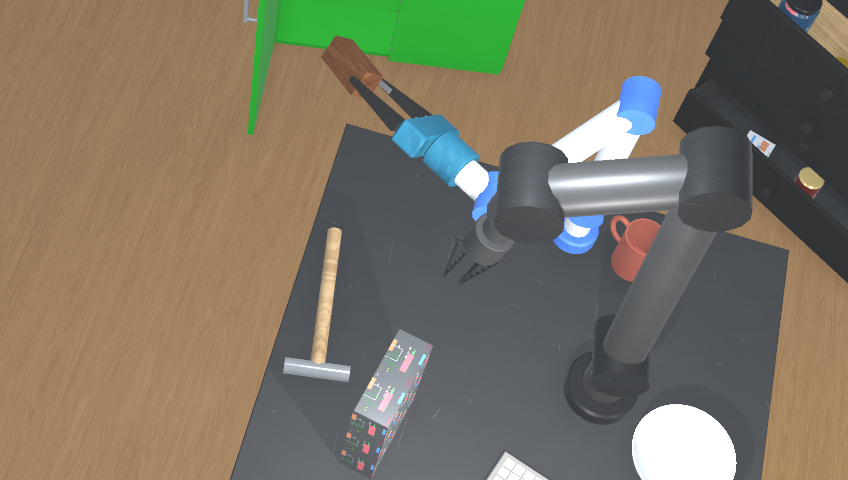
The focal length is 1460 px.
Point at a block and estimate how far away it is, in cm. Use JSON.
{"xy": [351, 64], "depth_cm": 239.4}
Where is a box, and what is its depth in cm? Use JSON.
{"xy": [384, 403], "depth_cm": 220.8}
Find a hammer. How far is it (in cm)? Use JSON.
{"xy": [322, 321], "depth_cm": 247.5}
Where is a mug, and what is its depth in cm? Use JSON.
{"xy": [631, 245], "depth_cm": 267.0}
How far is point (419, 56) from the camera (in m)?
3.779
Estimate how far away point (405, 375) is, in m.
2.236
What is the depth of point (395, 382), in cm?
222.8
